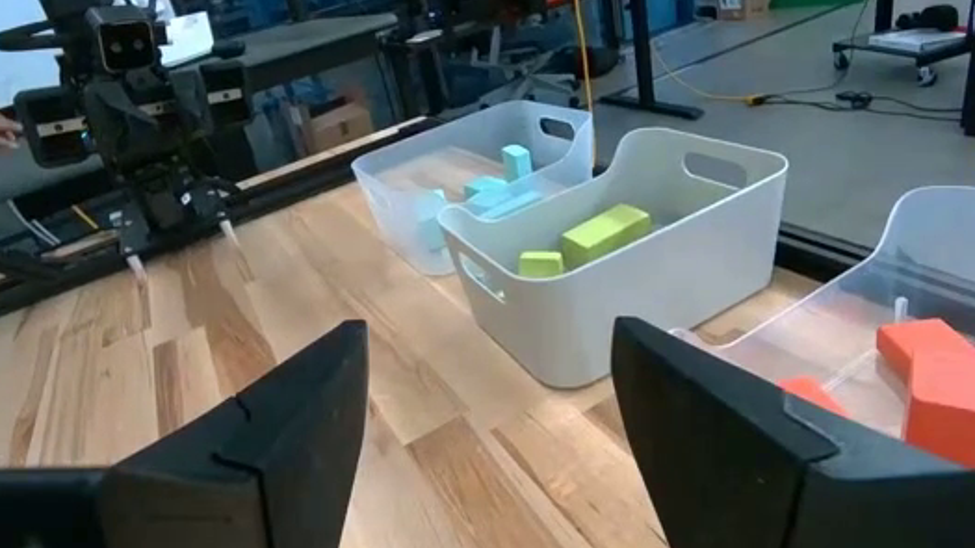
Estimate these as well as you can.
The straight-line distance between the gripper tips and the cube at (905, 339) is 291 mm.
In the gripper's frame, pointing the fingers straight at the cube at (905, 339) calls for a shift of 220 mm right and 95 mm down.
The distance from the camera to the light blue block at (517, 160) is 536 mm.
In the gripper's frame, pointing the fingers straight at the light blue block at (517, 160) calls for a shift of 56 mm right and 67 mm down.
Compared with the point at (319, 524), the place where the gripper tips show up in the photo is higher.
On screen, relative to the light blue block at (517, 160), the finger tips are lower.
